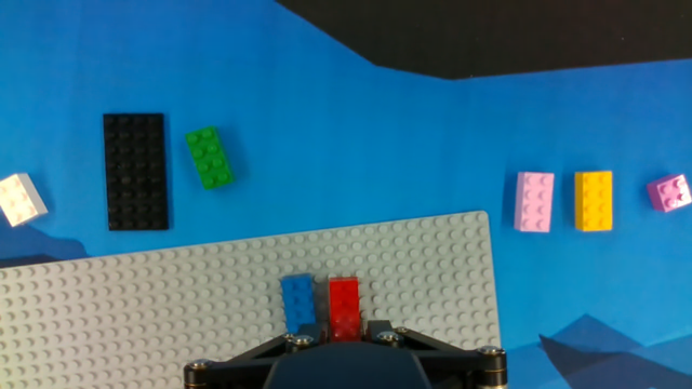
To end up at the pink brick seen at (534, 183), should the small green studded brick seen at (210, 158) be nudged left or right?
[A] left
[B] right
Answer:
B
In camera-relative terms, what left/right, up/down and forward/back movement carries the blue brick seen at (296, 284) to the position of the small green studded brick seen at (210, 158)?
[A] left: 47 millimeters, up: 69 millimeters, back: 2 millimeters
[B] right: 47 millimeters, up: 69 millimeters, back: 2 millimeters
[C] left: 47 millimeters, down: 69 millimeters, back: 2 millimeters
[D] right: 47 millimeters, down: 69 millimeters, back: 2 millimeters
Answer:
A
So the gripper opens to 30 millimeters. Is the pink brick seen at (534, 183) too wide for it?
[A] Yes
[B] No
Answer:
B
In the photo, compared with the pink brick seen at (534, 183), is the blue brick seen at (296, 284) down or up?
[A] down
[B] up
Answer:
A
Would the small green studded brick seen at (210, 158) turn out narrow enough for fingers spreading to 35 millimeters?
[A] No
[B] Yes
Answer:
B
